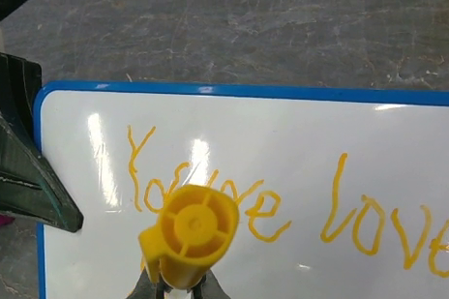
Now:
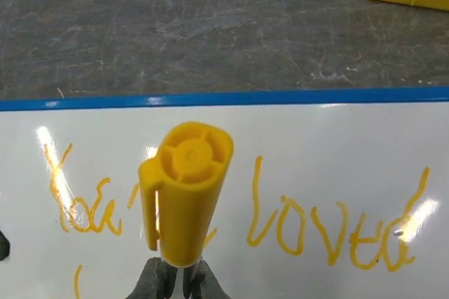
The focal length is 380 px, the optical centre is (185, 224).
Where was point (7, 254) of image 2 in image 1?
[80, 227]
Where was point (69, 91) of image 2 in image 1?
[138, 77]
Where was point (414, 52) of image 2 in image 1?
out of view
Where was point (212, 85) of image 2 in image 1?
[282, 81]
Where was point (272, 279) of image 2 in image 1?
[342, 276]
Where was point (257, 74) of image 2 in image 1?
[330, 72]
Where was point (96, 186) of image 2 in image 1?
[174, 169]
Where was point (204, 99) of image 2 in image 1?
[294, 92]
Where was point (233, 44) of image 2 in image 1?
[307, 41]
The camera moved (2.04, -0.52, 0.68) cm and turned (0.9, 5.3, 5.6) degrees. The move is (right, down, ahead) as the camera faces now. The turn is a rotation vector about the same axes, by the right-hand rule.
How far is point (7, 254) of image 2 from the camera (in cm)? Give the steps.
Same point in image 1: (80, 227)
Lens distortion: small
Corrected for the turn = (80, 227) rotated by (-0.9, -5.3, -5.6) degrees = (42, 245)
Parallax in x = 42 − 7 = 35 px
Pixels from centre = 42 − 185 = -143 px
Depth = (focal length × move right − pixels from centre × move ahead) ÷ parallax = (380 × 2.04 − (-143) × 0.68) ÷ 35 = (775.2 − (-97.24)) ÷ 35 = 872.44 ÷ 35 = 24.9 cm
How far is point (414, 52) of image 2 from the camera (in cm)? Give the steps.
Same point in image 1: out of view, so can't triangulate
Depth by eye ≈ 33.6 cm
